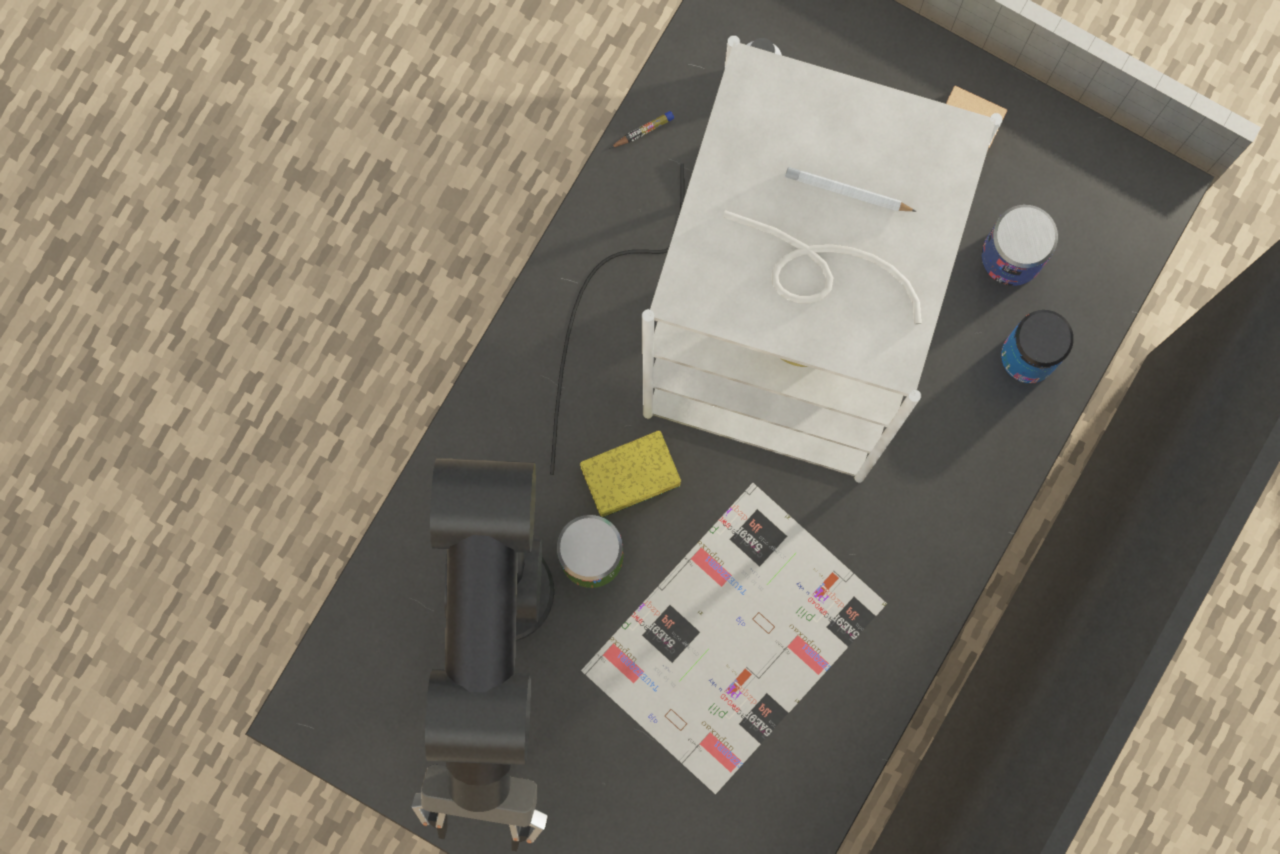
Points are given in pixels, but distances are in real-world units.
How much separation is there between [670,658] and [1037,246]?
2.083 feet

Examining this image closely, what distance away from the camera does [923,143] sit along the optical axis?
236.7cm

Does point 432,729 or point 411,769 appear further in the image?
point 411,769

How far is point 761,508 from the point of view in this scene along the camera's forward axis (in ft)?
9.627

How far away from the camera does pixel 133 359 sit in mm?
3926

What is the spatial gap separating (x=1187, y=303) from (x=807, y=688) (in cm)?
132.3

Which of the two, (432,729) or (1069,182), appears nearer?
(432,729)

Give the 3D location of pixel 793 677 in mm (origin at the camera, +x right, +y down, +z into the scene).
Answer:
(178, 290, 2906)

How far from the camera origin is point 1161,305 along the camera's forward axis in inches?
154.87

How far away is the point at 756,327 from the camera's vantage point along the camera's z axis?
2342 millimetres

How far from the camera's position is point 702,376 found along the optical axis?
2740 mm

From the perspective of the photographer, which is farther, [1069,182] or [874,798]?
[874,798]

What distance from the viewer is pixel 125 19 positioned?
400.5cm

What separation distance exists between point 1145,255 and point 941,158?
69.1 cm

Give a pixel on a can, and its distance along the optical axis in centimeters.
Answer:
(1037, 346), 283.8 centimeters

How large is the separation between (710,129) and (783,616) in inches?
29.47

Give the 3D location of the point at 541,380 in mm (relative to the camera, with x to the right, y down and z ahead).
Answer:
(-116, -55, 2957)

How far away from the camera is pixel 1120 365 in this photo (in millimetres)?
3920
